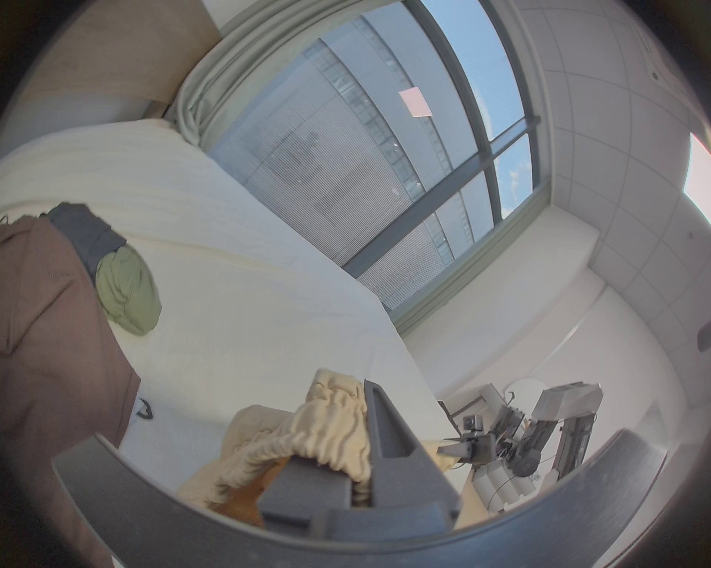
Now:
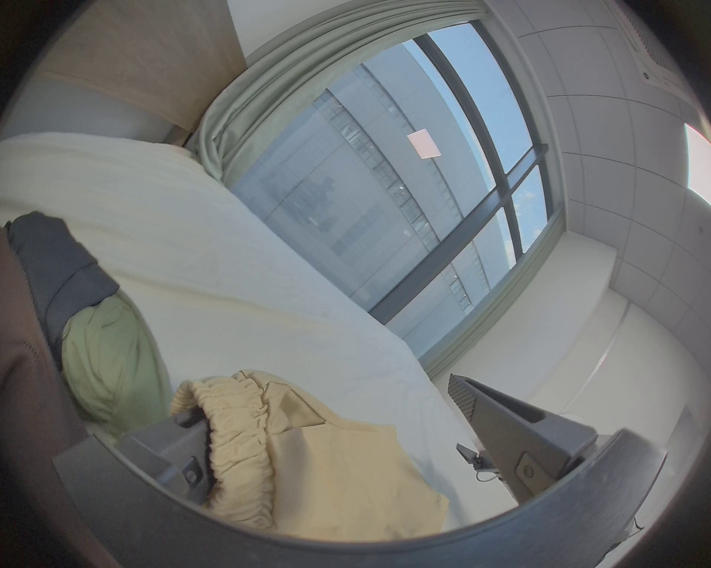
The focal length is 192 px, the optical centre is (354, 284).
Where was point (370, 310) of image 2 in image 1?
[344, 263]
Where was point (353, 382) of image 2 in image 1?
[302, 315]
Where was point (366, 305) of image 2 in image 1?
[340, 259]
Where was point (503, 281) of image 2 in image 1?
[477, 245]
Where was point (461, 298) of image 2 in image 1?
[433, 257]
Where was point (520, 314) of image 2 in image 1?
[492, 278]
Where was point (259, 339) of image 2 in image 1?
[223, 275]
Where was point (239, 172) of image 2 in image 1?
[215, 136]
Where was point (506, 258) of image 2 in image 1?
[483, 223]
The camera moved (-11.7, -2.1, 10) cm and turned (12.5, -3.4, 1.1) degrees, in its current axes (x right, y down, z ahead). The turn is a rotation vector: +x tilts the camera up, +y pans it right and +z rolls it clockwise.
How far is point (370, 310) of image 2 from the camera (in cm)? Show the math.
Same point in image 1: (344, 263)
Lens distortion: small
With the camera's turn undone = (344, 263) rotated by (-12.5, 3.4, -1.1) degrees = (355, 305)
Shift in x = 355 − 370 = -15 px
Pixels from centre = 355 − 354 = 1 px
Depth = (focal length × move right − pixels from centre × move ahead) / shift = (192 × (-11.7) − 1 × 10) / (-15) = (-2246.4 − 10) / (-15) = -2256.4 / (-15) = 150.4 cm
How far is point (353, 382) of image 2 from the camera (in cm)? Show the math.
Same point in image 1: (302, 315)
Lens distortion: too large to triangulate
Estimated depth ≈ 42.6 cm
